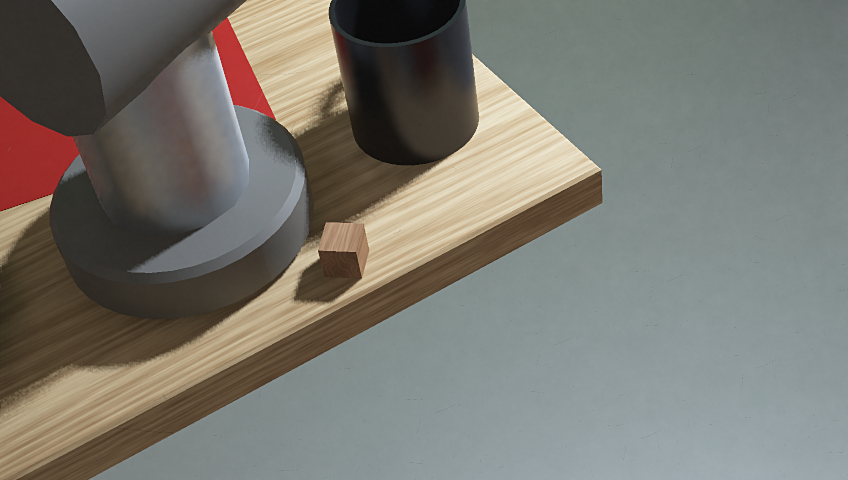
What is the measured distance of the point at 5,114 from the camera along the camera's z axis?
0.817m

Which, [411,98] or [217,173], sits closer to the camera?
[217,173]

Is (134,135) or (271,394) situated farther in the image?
(271,394)

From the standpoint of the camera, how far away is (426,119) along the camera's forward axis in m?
0.720

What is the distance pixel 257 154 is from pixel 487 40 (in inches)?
64.24

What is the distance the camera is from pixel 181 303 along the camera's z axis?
2.194ft

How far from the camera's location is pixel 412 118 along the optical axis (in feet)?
2.354

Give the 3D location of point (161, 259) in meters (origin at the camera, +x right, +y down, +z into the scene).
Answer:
(-0.132, 0.010, 0.663)

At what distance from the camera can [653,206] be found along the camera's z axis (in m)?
1.977

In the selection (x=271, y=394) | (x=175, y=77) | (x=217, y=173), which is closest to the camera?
(x=175, y=77)

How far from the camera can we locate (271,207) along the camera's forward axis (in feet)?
2.232

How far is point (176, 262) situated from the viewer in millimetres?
661

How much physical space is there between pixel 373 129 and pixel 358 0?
7.3 cm

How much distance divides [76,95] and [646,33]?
70.61 inches

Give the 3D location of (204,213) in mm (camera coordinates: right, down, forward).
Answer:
(-112, -13, 671)

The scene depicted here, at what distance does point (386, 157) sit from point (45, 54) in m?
0.228

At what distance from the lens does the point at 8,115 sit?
81.6 cm
